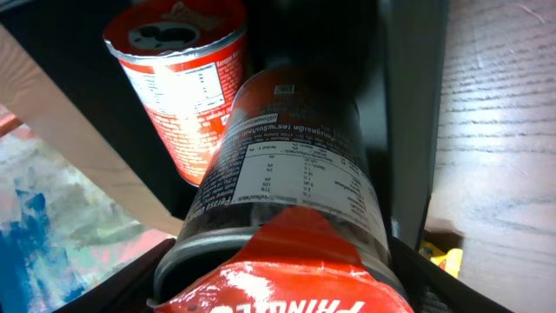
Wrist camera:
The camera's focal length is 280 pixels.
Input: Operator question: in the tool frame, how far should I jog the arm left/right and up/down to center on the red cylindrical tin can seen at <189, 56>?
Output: left 3.6 centimeters, up 6.0 centimeters
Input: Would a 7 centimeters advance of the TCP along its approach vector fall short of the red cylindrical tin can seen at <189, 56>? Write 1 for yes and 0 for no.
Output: 0
